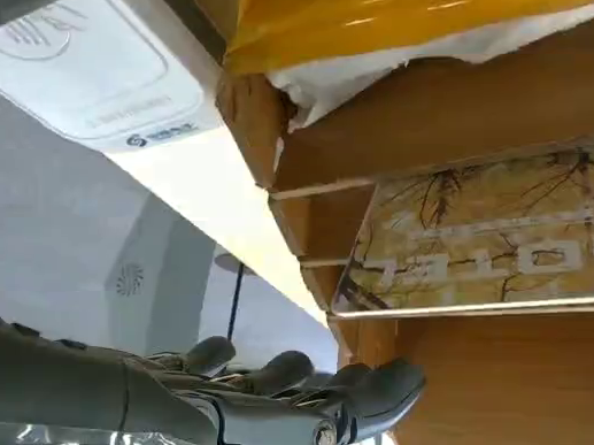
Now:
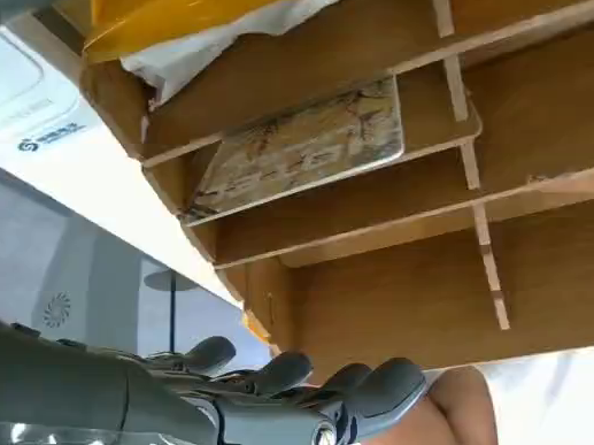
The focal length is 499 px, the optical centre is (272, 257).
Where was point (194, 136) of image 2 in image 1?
[344, 174]
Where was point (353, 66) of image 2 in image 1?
[579, 117]
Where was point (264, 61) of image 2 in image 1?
[447, 92]
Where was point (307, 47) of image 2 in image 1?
[511, 82]
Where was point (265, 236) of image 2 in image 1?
hidden
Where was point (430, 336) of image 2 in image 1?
[567, 432]
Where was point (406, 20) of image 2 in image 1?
out of view
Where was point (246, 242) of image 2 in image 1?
hidden
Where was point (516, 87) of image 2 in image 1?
out of view
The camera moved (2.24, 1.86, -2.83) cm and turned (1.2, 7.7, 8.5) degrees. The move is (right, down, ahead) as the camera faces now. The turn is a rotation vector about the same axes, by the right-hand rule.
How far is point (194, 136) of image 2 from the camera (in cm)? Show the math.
Same point in image 1: (344, 174)
Lens distortion: small
Without the rotation = (344, 174) rotated by (-1.2, -7.7, -8.5) degrees = (264, 181)
Parallax in x = 264 - 194 = 70 px
Pixels from centre = 264 - 272 = -8 px
Depth = (focal length · move right - pixels from centre · move ahead) / parallax = (499 · 2.24 - (-8) · (-2.83)) / 70 = (1117.76 - 22.64) / 70 = 1095.12 / 70 = 15.6 cm
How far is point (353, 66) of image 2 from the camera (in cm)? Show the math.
Same point in image 1: (579, 117)
Lens distortion: small
Without the rotation = (579, 117) rotated by (-1.2, -7.7, -8.5) degrees = (471, 101)
Parallax in x = 471 - 353 = 118 px
Pixels from centre = 471 - 272 = 199 px
Depth = (focal length · move right - pixels from centre · move ahead) / parallax = (499 · 2.24 - 199 · (-2.83)) / 118 = (1117.76 - (-563.17)) / 118 = 1680.93 / 118 = 14.2 cm
